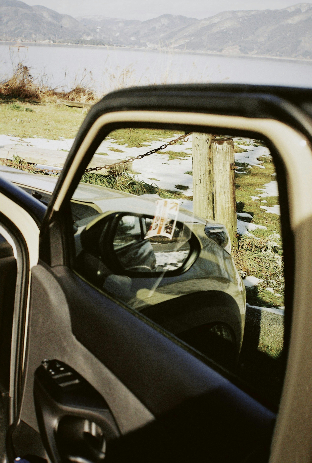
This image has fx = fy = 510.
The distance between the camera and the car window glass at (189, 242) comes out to one hundred four centimetres.
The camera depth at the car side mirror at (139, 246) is one hundred ten centimetres.
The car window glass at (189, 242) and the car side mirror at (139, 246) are twelve centimetres apart.
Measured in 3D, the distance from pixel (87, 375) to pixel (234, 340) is thirty-one centimetres.
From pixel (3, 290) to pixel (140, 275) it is forty-two centimetres.
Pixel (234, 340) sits ninety-three centimetres from the camera.
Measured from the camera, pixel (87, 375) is one hundred three centimetres away.
